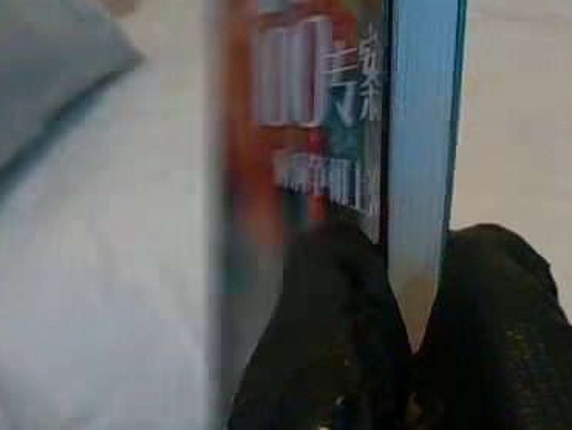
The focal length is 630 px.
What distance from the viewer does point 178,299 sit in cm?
40.3

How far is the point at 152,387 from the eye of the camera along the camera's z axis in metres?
0.38

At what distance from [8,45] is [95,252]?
183 mm

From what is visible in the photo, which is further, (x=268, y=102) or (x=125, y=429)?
(x=125, y=429)

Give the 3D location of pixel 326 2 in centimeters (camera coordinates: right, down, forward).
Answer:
(0.8, -4.0, 11.5)

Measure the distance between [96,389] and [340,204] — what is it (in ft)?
1.04

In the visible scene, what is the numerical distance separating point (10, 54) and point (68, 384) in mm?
257

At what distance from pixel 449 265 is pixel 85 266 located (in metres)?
0.39

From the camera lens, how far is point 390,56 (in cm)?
7.6

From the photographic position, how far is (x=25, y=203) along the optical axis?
0.49m

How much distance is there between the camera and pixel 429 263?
80 mm

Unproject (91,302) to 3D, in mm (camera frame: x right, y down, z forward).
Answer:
(-122, 55, 414)

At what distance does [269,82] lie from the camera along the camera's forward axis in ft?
0.45

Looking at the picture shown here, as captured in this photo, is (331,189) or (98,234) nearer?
(331,189)

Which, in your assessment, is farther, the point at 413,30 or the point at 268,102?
the point at 268,102

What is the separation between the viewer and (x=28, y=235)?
1.526 feet

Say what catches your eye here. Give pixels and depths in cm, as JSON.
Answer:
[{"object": "book", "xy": [328, 70], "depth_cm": 11.8}]

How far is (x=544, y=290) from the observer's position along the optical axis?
0.241 ft
